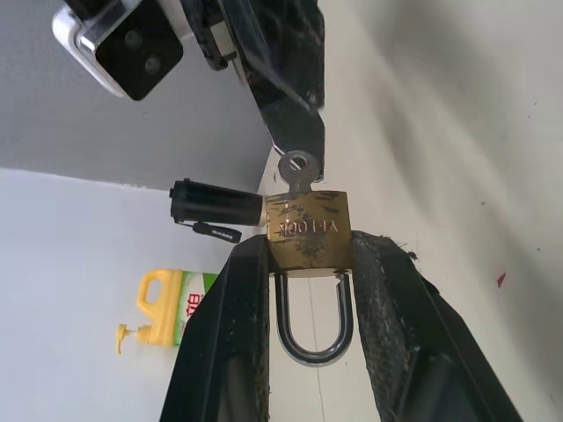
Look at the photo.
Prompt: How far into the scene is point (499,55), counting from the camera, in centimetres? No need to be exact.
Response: 16 cm.

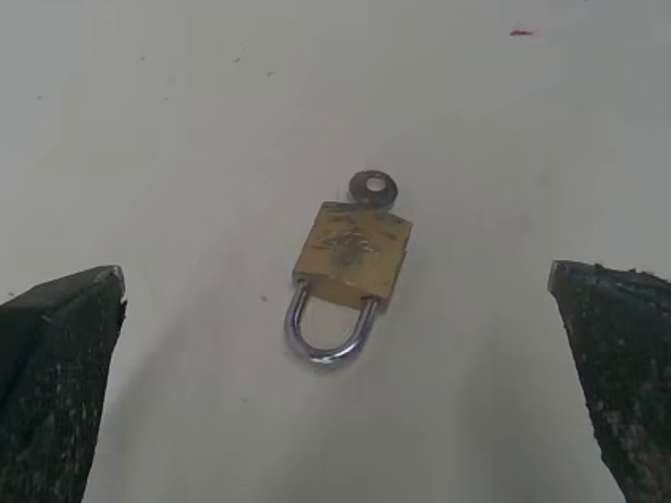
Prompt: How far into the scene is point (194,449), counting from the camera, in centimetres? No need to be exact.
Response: 13 cm.

